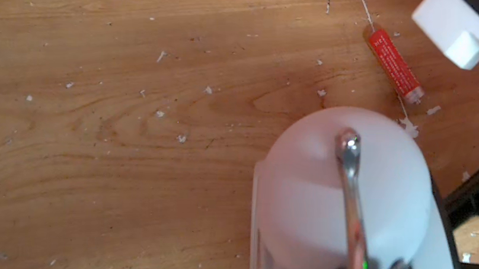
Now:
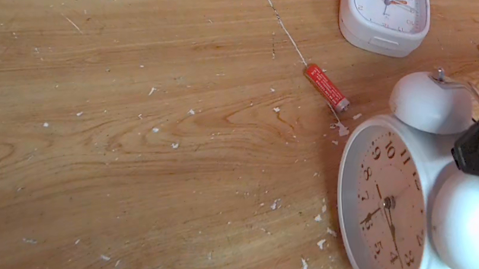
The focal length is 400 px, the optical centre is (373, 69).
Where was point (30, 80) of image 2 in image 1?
[16, 35]
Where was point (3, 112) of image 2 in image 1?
out of view
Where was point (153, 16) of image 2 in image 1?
out of view
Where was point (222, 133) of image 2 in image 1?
[243, 124]
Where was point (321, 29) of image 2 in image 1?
out of view
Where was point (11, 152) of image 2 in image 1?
out of view
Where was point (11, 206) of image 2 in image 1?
out of view
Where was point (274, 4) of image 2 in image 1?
out of view
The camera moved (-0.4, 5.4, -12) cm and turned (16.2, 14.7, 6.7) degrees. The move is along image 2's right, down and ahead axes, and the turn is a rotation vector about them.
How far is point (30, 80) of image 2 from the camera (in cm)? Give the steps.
Same point in image 1: (16, 35)
Lens distortion: small
Without the rotation = (16, 35) rotated by (-16.2, -14.7, -6.7) degrees = (-246, 225)
Disparity in x = -246 − 30 = -276 px
Pixels from centre = -246 − 373 = -619 px
Depth = (focal length × move right − pixels from centre × move ahead) ÷ disparity = (400 × (-0.4) − (-619) × (-12)) ÷ (-276) = (-160 − 7428) ÷ (-276) = -7588 ÷ (-276) = 27.5 cm
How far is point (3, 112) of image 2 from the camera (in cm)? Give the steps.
Same point in image 1: out of view, so can't triangulate
Depth by eye ≈ 25.7 cm
